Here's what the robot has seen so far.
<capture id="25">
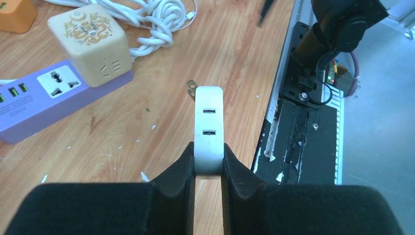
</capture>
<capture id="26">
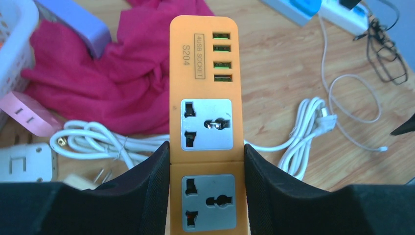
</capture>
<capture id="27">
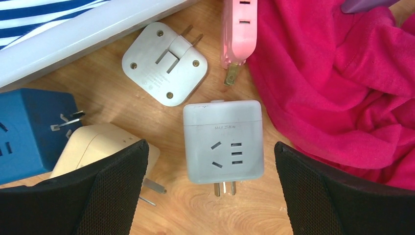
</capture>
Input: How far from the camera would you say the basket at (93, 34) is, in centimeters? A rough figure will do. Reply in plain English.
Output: Maybe 9 centimetres.
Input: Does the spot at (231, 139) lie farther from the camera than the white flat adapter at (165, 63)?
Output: no
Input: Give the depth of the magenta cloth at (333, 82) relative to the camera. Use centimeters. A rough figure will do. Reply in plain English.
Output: The camera is 19 centimetres from the magenta cloth at (333, 82).
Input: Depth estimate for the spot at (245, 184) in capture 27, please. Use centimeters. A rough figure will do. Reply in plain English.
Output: It's 21 centimetres away.
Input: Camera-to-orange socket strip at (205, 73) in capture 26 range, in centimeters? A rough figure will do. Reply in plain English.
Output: I'd estimate 14 centimetres.
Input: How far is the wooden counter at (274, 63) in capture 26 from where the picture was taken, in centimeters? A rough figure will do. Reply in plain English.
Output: Roughly 42 centimetres.
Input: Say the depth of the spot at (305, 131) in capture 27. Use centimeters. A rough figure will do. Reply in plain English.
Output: Around 17 centimetres.
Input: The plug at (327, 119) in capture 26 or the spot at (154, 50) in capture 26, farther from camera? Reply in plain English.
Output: I think the plug at (327, 119) in capture 26.
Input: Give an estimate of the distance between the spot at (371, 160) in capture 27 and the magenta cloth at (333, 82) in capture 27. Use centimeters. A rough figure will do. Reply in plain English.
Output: It's about 7 centimetres.
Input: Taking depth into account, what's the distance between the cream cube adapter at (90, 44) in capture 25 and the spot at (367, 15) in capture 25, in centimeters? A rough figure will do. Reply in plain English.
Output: 32 centimetres
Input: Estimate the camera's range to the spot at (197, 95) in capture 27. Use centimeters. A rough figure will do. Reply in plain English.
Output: 20 centimetres.
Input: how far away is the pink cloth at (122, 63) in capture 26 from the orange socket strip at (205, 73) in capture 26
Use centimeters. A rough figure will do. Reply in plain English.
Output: Best guess: 18 centimetres.
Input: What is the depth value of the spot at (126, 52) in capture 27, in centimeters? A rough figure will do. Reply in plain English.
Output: Roughly 18 centimetres from the viewpoint.
